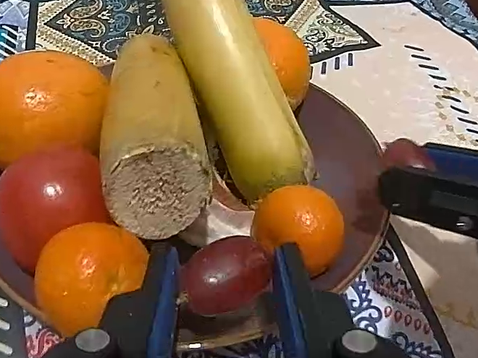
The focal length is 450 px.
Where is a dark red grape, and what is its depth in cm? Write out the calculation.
Location: (225, 273)
Opposite edges: (218, 239), (237, 310)
Apparent size = sqrt((237 - 218)**2 + (310 - 239)**2) = 73 px
True size ~ 2.0 cm
Depth = focal length * true size / apparent size = 450 * 2.0 / 73 = 12.3 cm
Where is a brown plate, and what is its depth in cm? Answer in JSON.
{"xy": [347, 154], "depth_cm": 21.3}
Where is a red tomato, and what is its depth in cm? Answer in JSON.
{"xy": [51, 201], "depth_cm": 13.8}
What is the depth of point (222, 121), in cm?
18.3
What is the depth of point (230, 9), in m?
0.188
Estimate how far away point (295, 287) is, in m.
0.098
